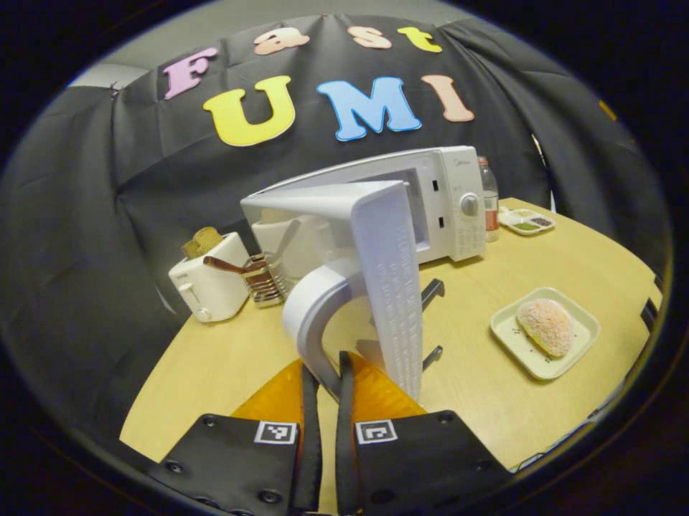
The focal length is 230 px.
closest to lens, the surface at (319, 278) or the surface at (209, 131):
the surface at (319, 278)
sensor-to-surface at (312, 94) distance:
654 millimeters
sensor-to-surface at (174, 299) distance:
765 millimeters
depth of the surface at (459, 236):
408 millimeters
